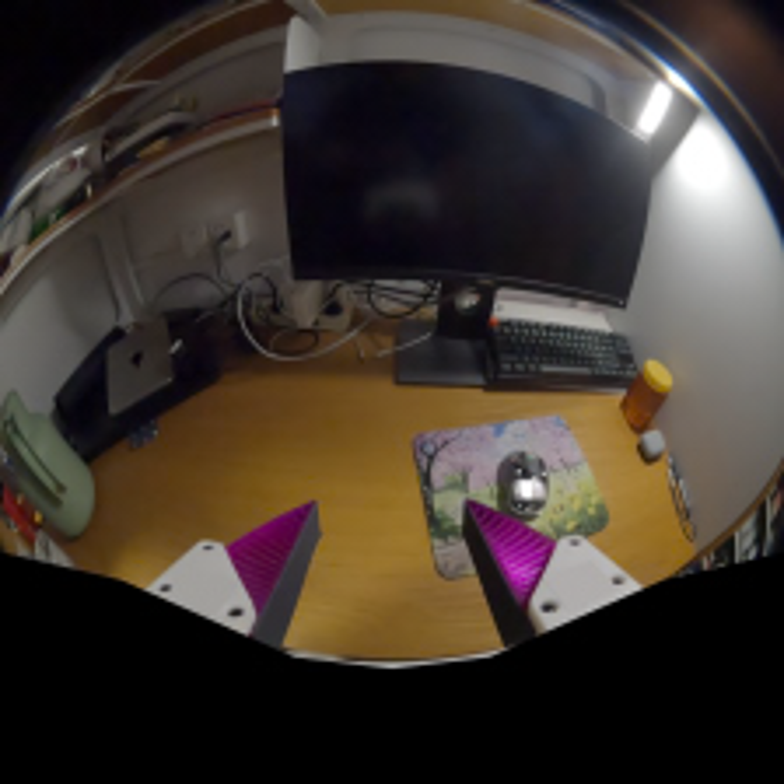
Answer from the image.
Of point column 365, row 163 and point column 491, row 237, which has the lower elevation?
point column 491, row 237

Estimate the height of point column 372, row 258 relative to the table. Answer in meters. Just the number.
0.212

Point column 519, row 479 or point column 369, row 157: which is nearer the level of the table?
point column 519, row 479

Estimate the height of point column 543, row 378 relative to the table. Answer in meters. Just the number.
0.035

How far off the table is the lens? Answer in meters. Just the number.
0.366

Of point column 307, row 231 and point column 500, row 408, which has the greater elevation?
point column 307, row 231

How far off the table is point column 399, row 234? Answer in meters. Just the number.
0.248

